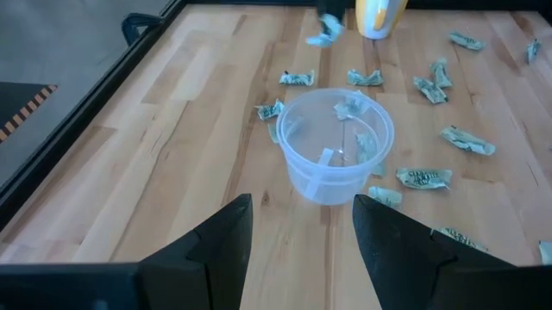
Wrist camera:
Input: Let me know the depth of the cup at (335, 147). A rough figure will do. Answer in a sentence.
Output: Measured from the camera, the cup at (335, 147) is 14 in away.
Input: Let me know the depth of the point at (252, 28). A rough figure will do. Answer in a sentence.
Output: Measured from the camera, the point at (252, 28) is 21 in away.
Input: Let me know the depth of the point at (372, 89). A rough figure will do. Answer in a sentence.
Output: Measured from the camera, the point at (372, 89) is 16 in away.
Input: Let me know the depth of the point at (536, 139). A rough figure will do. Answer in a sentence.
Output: Measured from the camera, the point at (536, 139) is 13 in away.
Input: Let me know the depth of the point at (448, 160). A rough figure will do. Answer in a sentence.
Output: Measured from the camera, the point at (448, 160) is 13 in away.
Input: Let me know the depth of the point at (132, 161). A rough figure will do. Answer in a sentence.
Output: Measured from the camera, the point at (132, 161) is 14 in away.
